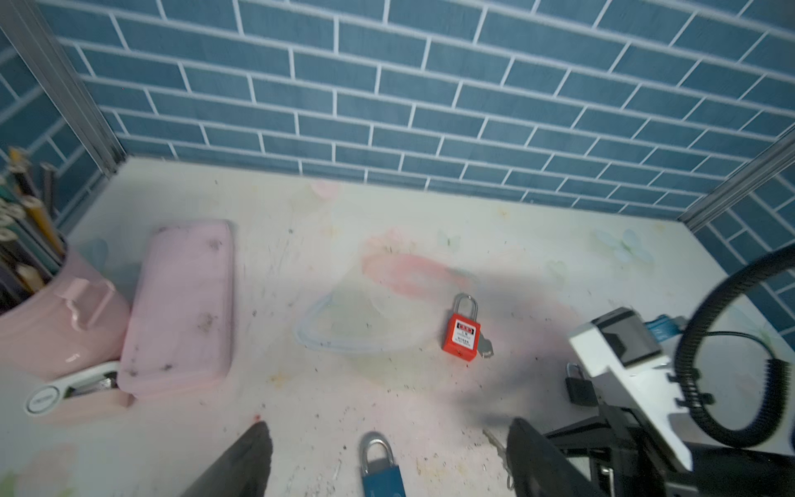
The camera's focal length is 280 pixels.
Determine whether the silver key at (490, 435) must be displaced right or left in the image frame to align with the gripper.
Left
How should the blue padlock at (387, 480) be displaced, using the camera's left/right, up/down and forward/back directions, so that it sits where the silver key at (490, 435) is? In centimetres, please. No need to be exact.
Right by 12cm; up by 1cm; forward by 5cm
